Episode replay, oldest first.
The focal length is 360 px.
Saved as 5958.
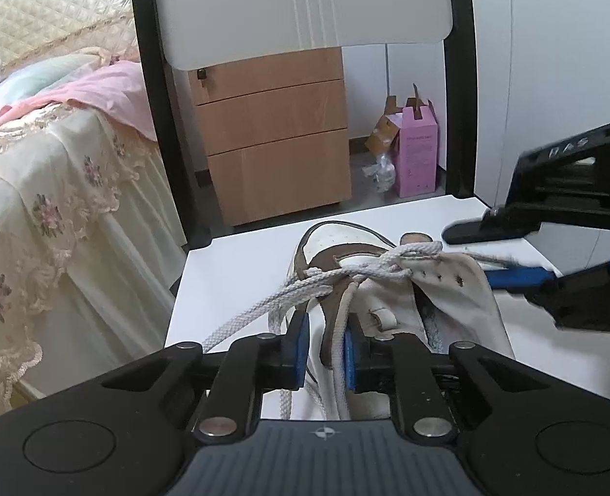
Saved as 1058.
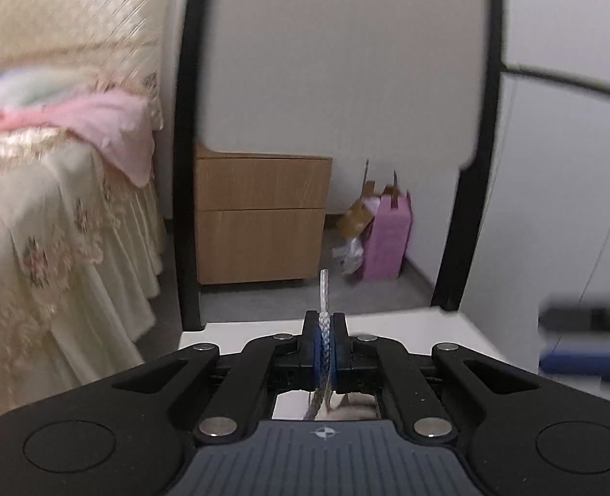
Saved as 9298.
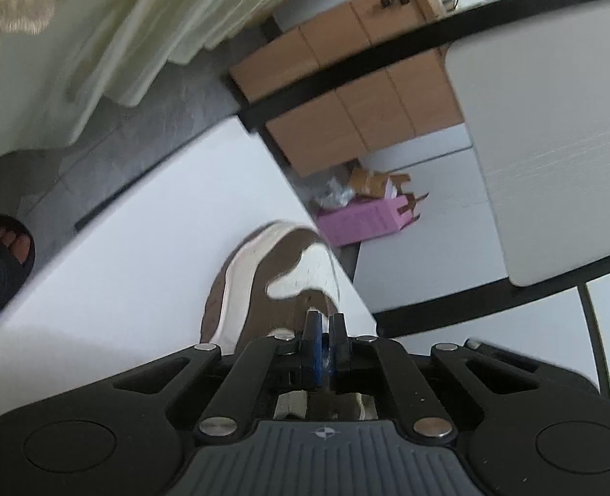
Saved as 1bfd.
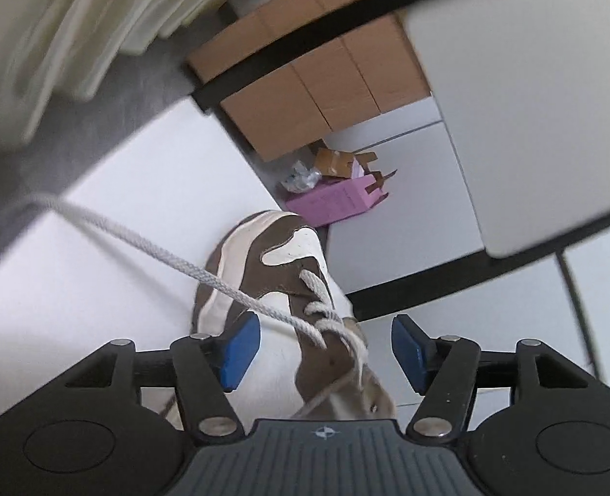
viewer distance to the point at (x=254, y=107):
94 centimetres
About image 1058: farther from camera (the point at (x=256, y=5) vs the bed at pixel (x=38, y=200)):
the bed at pixel (x=38, y=200)
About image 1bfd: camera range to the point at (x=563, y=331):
60 centimetres
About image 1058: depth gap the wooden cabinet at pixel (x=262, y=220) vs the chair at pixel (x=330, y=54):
70 centimetres
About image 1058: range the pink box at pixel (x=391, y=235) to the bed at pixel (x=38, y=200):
103 centimetres
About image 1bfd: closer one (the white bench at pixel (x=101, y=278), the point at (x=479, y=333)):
the white bench at pixel (x=101, y=278)
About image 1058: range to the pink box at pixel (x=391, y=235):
118 centimetres
